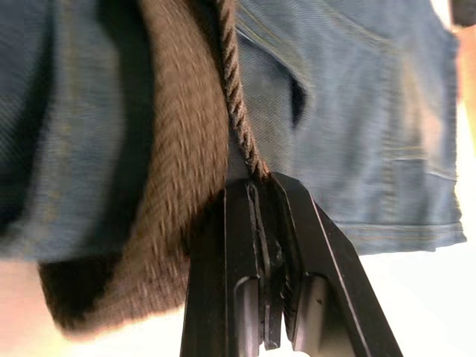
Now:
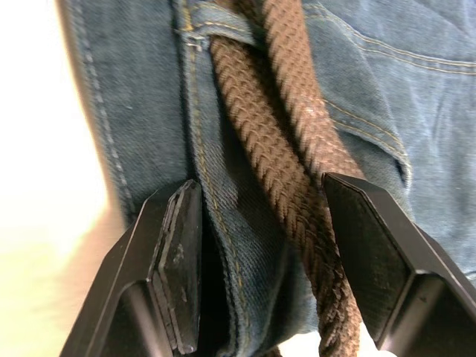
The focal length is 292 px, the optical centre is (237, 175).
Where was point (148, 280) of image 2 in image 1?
on the gripper
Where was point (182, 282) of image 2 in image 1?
on the gripper
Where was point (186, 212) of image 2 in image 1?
on the gripper
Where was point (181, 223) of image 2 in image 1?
on the gripper
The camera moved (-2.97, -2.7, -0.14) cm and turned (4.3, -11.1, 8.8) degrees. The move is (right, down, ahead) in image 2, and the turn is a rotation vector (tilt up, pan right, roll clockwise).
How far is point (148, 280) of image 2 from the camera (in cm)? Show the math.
In image 1: it moves with the camera, so can't triangulate
Depth by eye ≈ 5.3 cm
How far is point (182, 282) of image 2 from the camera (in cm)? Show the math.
In image 1: it moves with the camera, so can't triangulate
Depth by eye ≈ 6.2 cm
